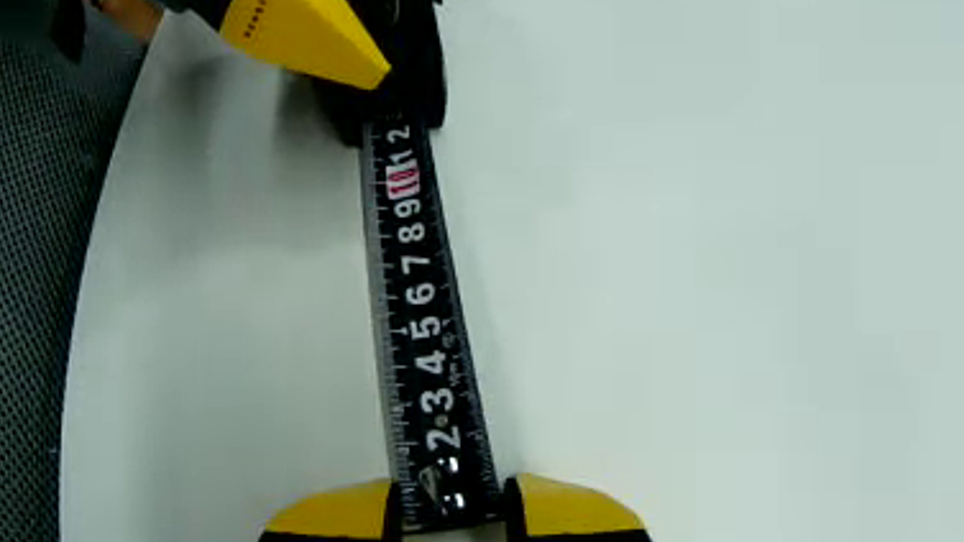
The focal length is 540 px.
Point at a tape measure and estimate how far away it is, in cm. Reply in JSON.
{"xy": [446, 476], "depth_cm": 11.5}
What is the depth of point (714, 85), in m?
0.189
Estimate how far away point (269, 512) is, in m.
0.129
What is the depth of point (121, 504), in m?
0.131
